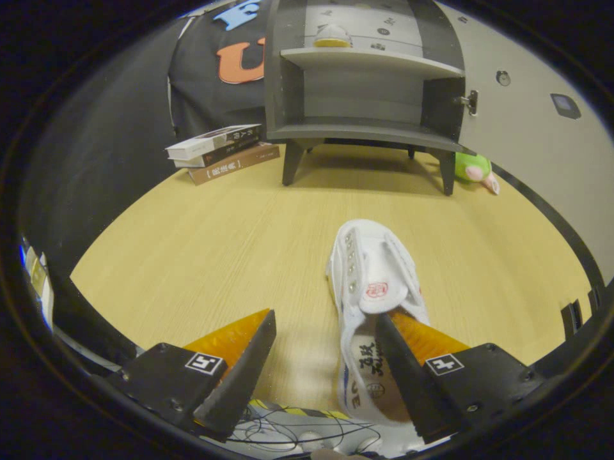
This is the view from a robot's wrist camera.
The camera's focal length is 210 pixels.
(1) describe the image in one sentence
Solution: A fisheye view from a gripper shows a white shoe on a light wood surface, with an open grey cabinet on legs, a stack of books and a green toy behind it.
(2) How far from the camera would you say the dark grey shoe cabinet located at (x=363, y=84) is (meters)? A rough figure will do.
Solution: Approx. 0.42 m
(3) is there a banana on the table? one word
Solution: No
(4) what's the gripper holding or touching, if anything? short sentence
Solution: The right finger appears to be touching the opening of a white shoe.
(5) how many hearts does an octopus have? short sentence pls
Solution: An octopus has three hearts.
